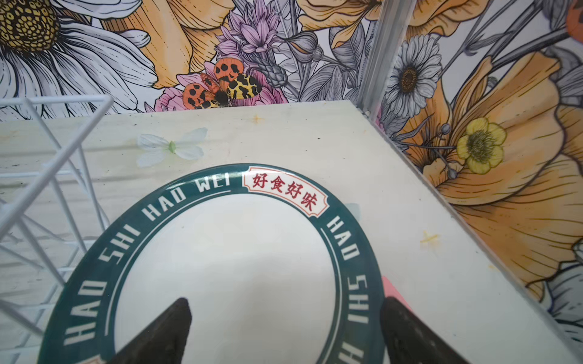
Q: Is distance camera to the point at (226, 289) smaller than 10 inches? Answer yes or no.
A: Yes.
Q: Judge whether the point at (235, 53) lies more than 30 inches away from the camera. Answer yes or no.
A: No.
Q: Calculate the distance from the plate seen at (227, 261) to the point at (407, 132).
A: Measured in 3D, the distance from the plate seen at (227, 261) to the point at (407, 132) is 14.9 inches.
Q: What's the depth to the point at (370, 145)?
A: The estimated depth of the point at (370, 145) from the camera is 12.7 inches.
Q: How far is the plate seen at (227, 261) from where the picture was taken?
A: Looking through the camera, the plate seen at (227, 261) is about 6.6 inches away.
